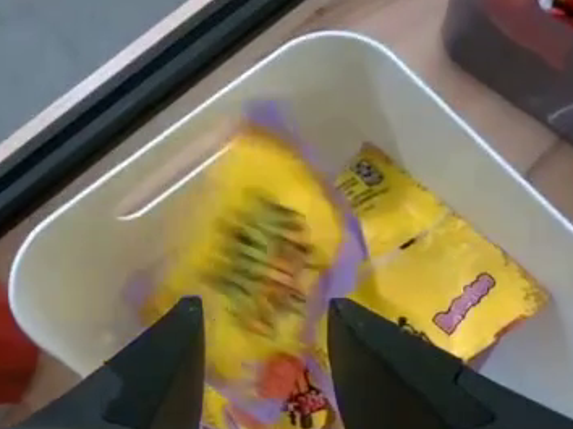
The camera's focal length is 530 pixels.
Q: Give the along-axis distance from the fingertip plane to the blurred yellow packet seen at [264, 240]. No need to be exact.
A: Roughly 0.07 metres
